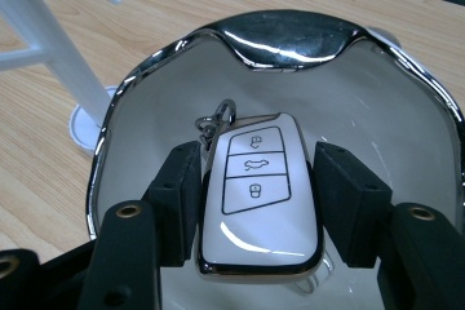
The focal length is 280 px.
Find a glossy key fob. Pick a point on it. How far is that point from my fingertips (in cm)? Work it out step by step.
Where the fingertips would meet: pixel (256, 171), depth: about 11.2 cm
Glossy key fob: pixel (260, 227), depth: about 8.6 cm
Ahead = object depth - fingertip depth = 8.6 - 11.2 = -2.6 cm
Right of the fingertips: about -0.1 cm
Down from the fingertips: about 1.6 cm
Distance = sqrt(ahead^2 + right^2 + down^2) = sqrt((-2.6)^2 + (-0.1)^2 + 1.6^2) = 3.1 cm
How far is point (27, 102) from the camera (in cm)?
24.1
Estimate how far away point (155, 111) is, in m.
0.122
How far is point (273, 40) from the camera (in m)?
0.088
